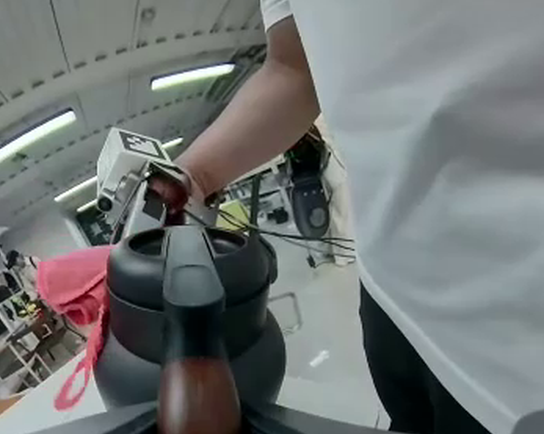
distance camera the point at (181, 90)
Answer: 4.01 meters
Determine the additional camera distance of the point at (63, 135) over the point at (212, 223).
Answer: 2.54 meters
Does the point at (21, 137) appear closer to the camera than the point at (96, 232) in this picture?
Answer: Yes
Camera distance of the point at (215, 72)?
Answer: 3.22 meters
